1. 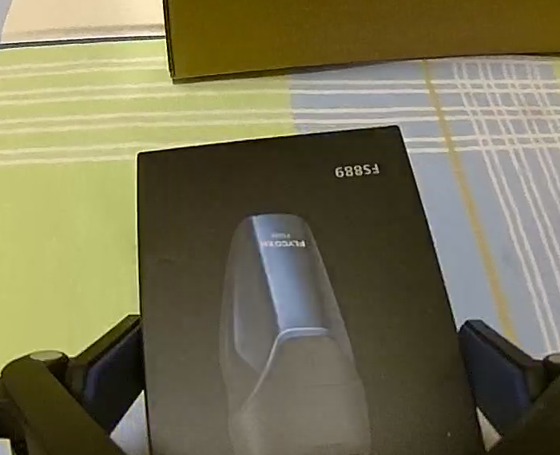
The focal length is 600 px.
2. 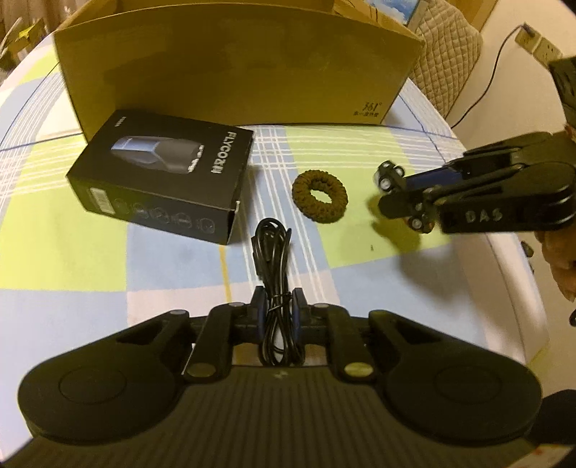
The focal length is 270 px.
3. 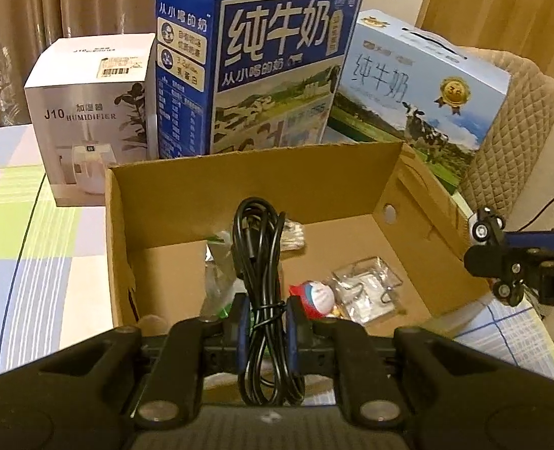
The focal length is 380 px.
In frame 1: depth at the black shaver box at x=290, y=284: 145 mm
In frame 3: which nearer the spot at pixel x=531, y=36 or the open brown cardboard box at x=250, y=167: the open brown cardboard box at x=250, y=167
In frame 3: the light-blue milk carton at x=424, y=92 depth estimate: 511 mm
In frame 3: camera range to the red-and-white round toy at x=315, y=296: 365 mm
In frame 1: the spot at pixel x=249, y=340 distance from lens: 139 mm
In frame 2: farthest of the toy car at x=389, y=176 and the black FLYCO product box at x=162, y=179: the toy car
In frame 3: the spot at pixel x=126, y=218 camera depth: 369 mm
